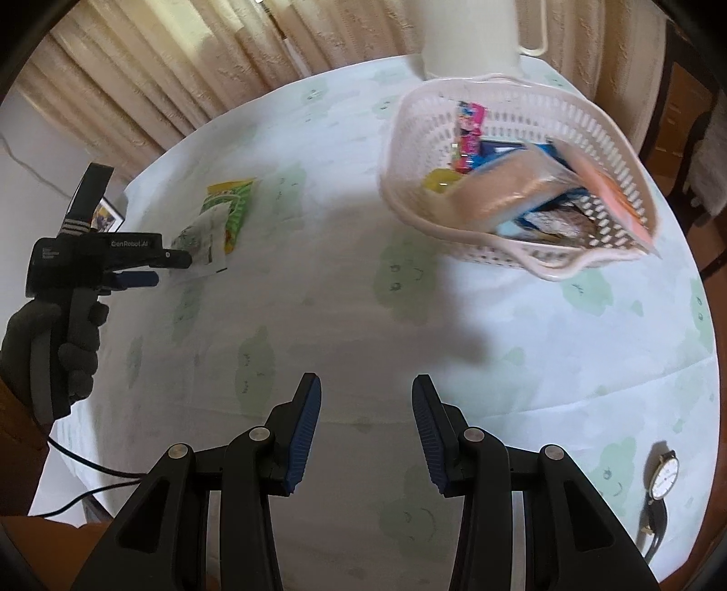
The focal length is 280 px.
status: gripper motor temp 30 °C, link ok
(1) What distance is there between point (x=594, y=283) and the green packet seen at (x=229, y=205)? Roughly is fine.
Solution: 33 centimetres
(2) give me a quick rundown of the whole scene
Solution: Wrist view over a round table with a pale, leaf-patterned cloth, with an open black gripper at the bottom. A light pink basket of packets sits at the upper right, a green packet and a whitish one lie at the upper left, and a wristwatch is at the lower right. Another black gripper device held by a gloved hand is on the left, and there are beige curtains behind.
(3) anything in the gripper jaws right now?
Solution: No, they're open and empty
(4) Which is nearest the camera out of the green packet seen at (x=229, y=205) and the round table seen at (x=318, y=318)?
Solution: the round table
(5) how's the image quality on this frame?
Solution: Fairly clear, a bit soft, with dark corners
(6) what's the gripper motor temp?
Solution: The gripper motor is at 30 °C.
